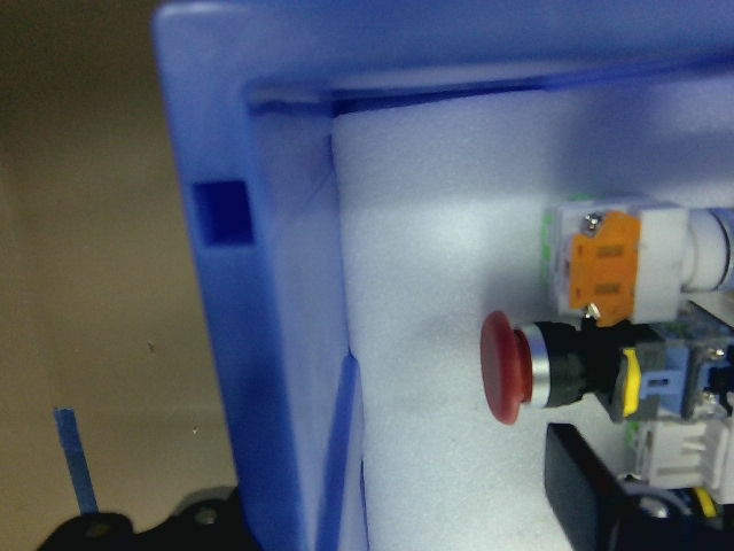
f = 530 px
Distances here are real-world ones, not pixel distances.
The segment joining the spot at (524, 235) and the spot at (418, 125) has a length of 5.4 cm.
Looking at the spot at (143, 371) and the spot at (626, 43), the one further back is the spot at (143, 371).
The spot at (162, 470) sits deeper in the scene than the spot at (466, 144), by 7.8 cm.
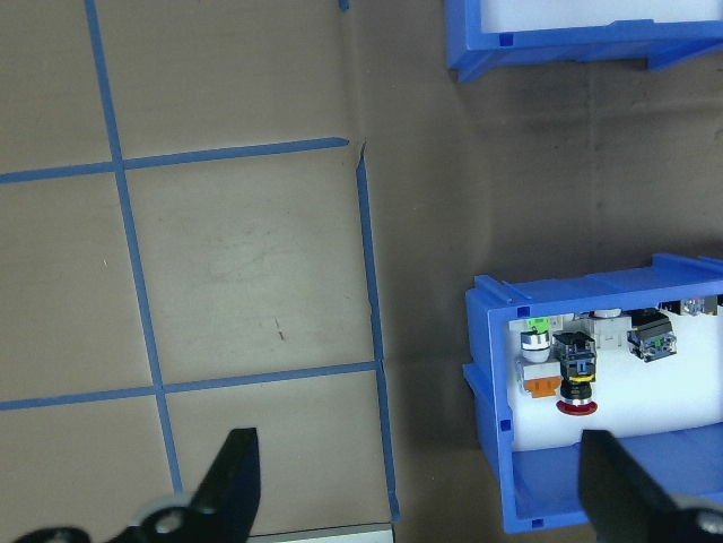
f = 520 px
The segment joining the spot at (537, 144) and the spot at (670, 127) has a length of 13.7 cm.
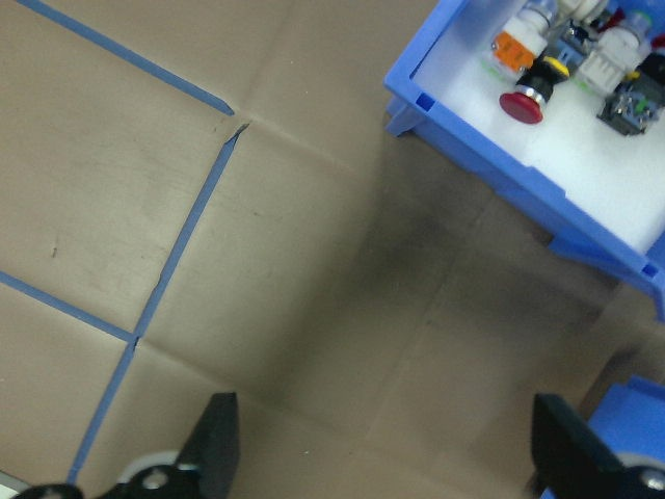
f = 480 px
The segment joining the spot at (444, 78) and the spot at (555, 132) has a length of 11.0 cm.
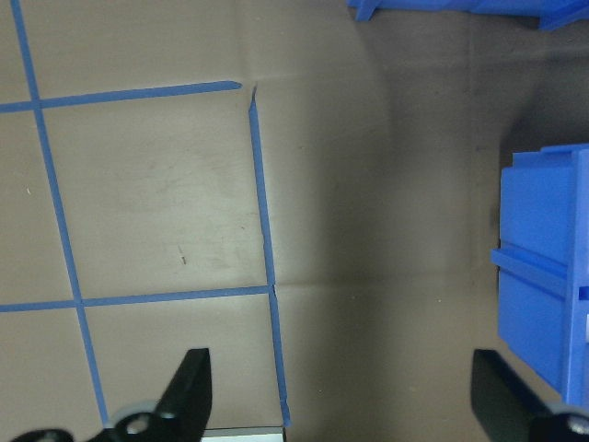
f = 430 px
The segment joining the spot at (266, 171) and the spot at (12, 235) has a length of 31.5 cm.
